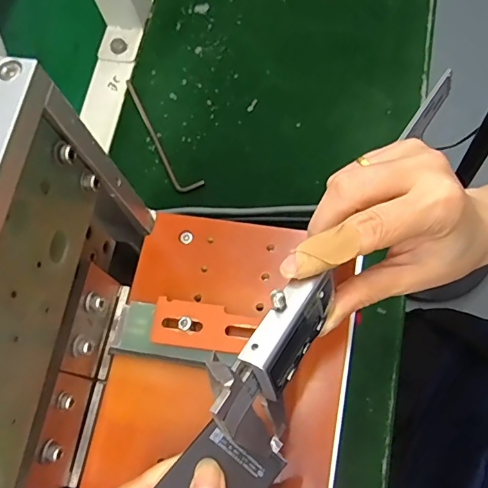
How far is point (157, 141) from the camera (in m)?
0.457
